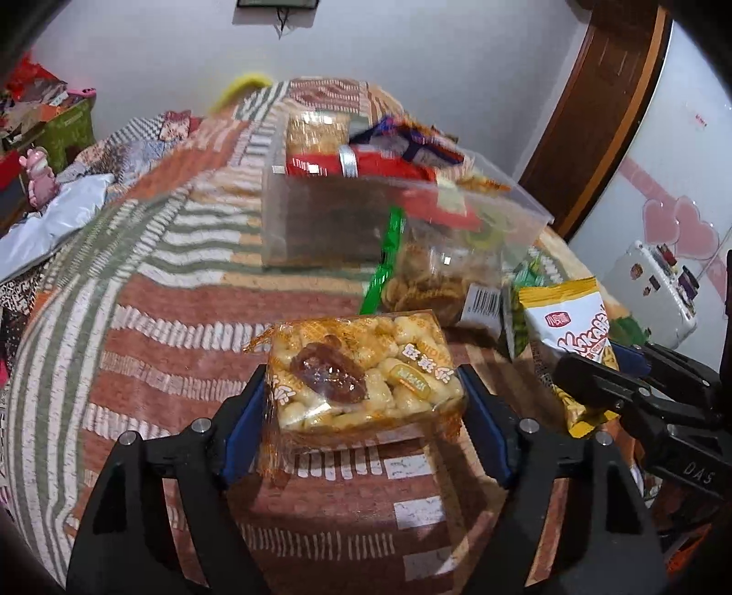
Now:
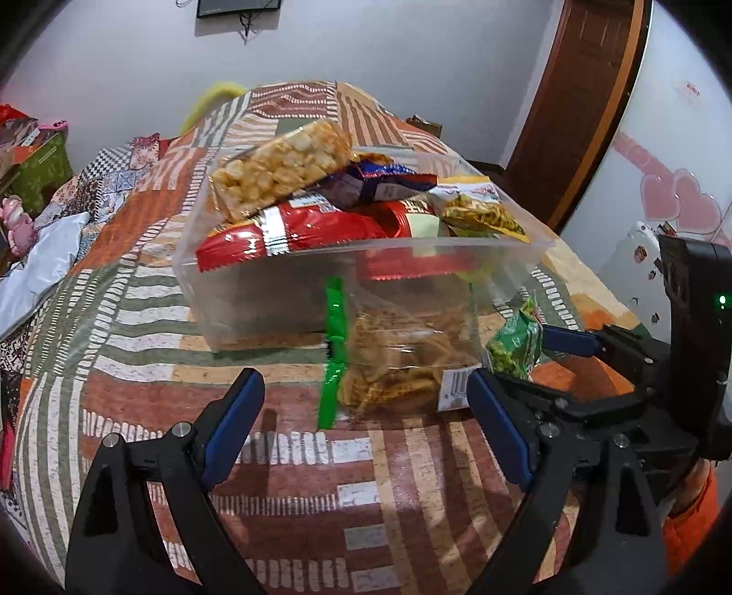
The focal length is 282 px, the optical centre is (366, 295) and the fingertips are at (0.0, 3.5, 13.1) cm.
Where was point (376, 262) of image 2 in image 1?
[418, 204]
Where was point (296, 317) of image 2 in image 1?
[343, 242]
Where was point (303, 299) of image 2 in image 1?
[351, 228]
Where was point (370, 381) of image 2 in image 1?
[411, 284]
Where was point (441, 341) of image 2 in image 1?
[467, 263]
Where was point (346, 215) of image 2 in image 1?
[398, 163]
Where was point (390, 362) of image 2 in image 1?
[430, 270]
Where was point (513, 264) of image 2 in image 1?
[515, 241]
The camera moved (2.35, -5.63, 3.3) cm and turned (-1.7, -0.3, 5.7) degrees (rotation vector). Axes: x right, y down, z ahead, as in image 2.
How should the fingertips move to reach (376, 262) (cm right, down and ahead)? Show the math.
In image 1: (418, 204)
Lens distortion: too large to triangulate
Depth by eye ≈ 14.7 cm
Right of the camera = (x - centre x) * depth / focal length = (376 - 366) * 14.7 / 282 = 0.5 cm
Down from the camera = (y - centre y) * depth / focal length = (262 - 295) * 14.7 / 282 = -1.7 cm
From the fingertips = (right, down, depth) - fingertips = (0.5, -1.7, 14.7) - (0.0, 3.5, 13.1) = (0.5, -5.2, 1.6) cm
Between the fingers? no
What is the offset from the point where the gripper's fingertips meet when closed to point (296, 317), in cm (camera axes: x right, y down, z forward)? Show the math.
In image 1: (343, 242)
Lens distortion: small
Without the rotation = (343, 242) rotated by (1.7, 0.3, -5.7) degrees = (339, 236)
Disparity in y = 236 - 317 = -81 px
Pixels from centre = 236 - 295 = -59 px
Depth = (focal length * move down - pixels from centre * move ahead) / disparity = (282 * (-5.63) - (-59) * 3.3) / (-81) = (-1587.66 - (-194.7)) / (-81) = -1392.96 / (-81) = 17.2 cm
Right of the camera = (x - centre x) * depth / focal length = (296 - 366) * 17.2 / 282 = -4.3 cm
Down from the camera = (y - centre y) * depth / focal length = (317 - 295) * 17.2 / 282 = 1.3 cm
From the fingertips = (right, down, depth) - fingertips = (-4.3, 1.3, 17.2) - (0.0, 3.5, 13.1) = (-4.3, -2.2, 4.1) cm
Between the fingers? no
